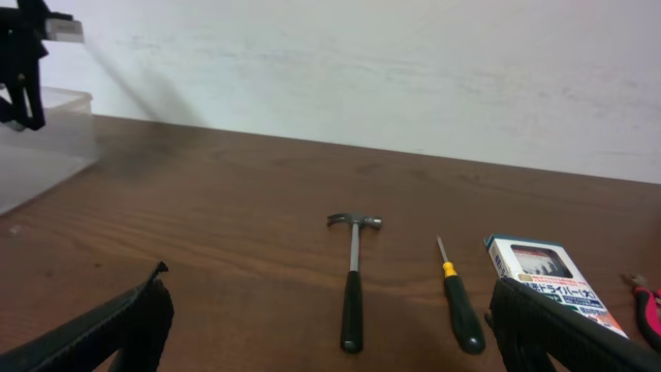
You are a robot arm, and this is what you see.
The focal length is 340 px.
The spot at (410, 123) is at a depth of 0.580 metres.
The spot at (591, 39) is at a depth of 0.482 metres.
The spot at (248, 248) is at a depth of 0.362 metres.
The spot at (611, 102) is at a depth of 0.522 metres.
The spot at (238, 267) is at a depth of 0.338 metres.
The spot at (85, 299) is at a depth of 0.289 metres.
